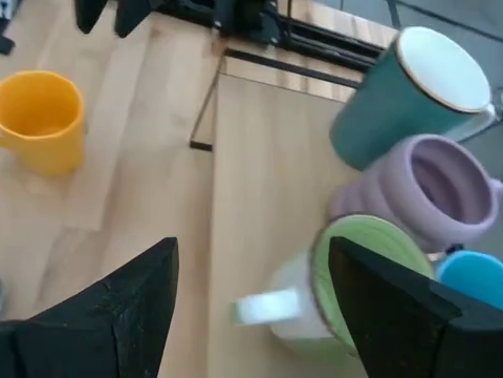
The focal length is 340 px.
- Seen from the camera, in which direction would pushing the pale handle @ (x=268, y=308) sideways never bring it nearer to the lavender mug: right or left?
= left
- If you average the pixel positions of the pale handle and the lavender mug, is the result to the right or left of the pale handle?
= right
